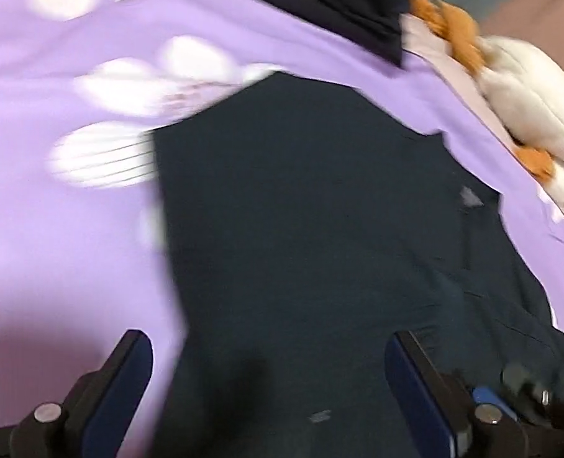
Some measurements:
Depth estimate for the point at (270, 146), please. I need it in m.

0.278m

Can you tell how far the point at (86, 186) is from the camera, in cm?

21.3cm

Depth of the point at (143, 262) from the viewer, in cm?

21.4cm

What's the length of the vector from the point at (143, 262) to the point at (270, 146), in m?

0.126m

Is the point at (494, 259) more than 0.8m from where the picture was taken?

no

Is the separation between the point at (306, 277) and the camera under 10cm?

no

